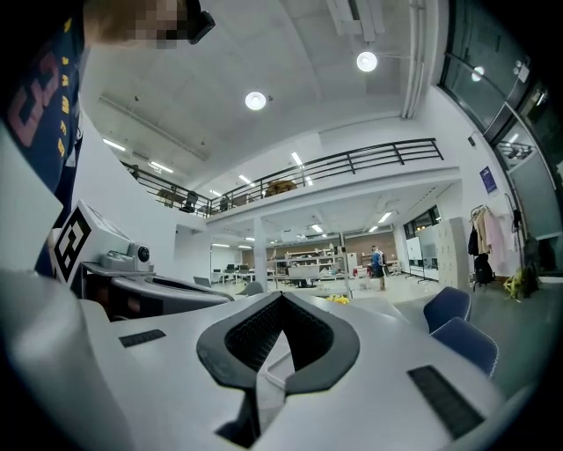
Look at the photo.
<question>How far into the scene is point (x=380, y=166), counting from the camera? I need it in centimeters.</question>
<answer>About 266.8 cm.</answer>
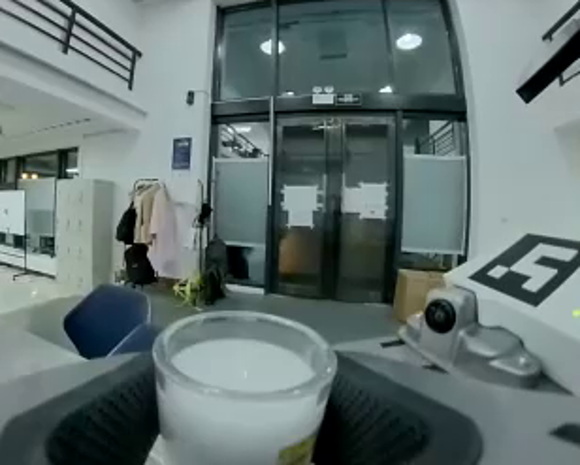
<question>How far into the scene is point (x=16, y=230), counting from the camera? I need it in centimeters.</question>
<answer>About 394.0 cm.</answer>
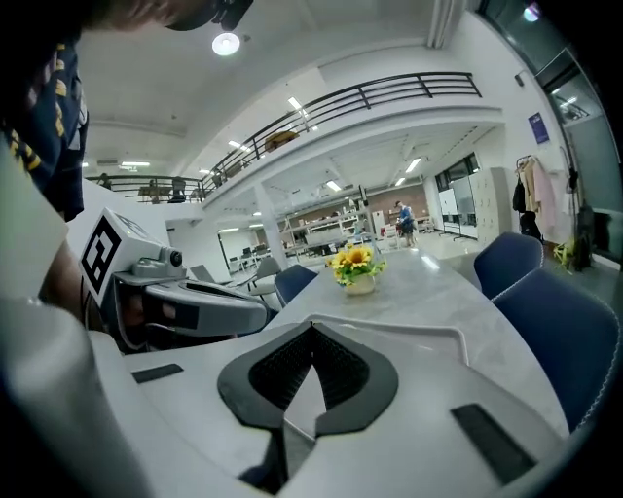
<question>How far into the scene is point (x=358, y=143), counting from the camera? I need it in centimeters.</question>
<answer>About 223.6 cm.</answer>
